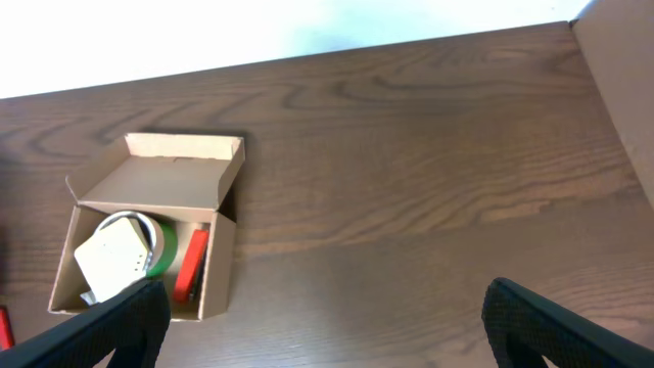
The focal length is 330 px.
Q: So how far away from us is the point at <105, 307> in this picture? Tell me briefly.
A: In camera coordinates, the point at <105, 307> has a depth of 2.9in.
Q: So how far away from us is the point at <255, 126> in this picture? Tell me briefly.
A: In camera coordinates, the point at <255, 126> has a depth of 22.8in.
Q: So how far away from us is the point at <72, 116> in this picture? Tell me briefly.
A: In camera coordinates, the point at <72, 116> has a depth of 23.3in.
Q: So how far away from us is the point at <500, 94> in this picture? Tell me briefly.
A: In camera coordinates, the point at <500, 94> has a depth of 23.2in.
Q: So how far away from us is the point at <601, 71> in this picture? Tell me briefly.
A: In camera coordinates, the point at <601, 71> has a depth of 22.8in.
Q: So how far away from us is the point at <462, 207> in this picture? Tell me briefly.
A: In camera coordinates, the point at <462, 207> has a depth of 21.0in.
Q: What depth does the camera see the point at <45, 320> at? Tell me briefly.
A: From the viewpoint of this photo, the point at <45, 320> is 19.4in away.
